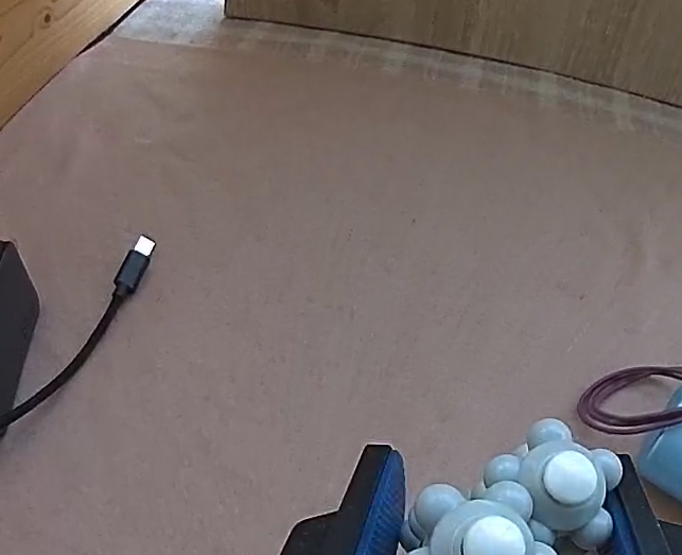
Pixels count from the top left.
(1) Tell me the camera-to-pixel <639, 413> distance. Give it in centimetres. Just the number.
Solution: 22.8
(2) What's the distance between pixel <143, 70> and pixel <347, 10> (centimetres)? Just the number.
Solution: 13.8
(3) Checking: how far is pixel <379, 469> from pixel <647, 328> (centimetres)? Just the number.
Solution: 19.7
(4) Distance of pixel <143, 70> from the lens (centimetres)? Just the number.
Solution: 38.3
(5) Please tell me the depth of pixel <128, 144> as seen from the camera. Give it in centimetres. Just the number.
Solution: 33.3
